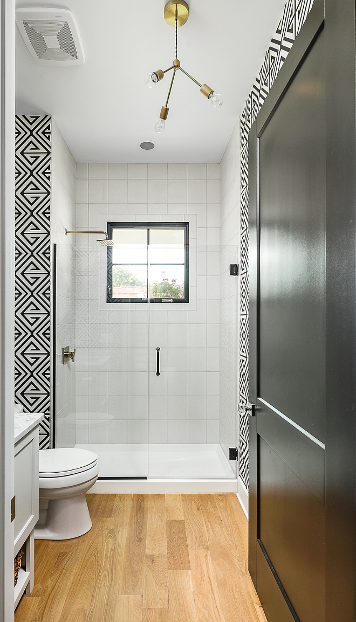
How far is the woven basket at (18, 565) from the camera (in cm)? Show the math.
Opposite edges: (21, 548), (14, 586)
Physical size ~ 16.4 cm
Apparent size = sqrt((21 - 14)**2 + (586 - 548)**2) = 39 px
Focal length ~ 410 px
Depth = focal length * physical size / apparent size = 410 * 16.4 / 39 = 172.4 cm
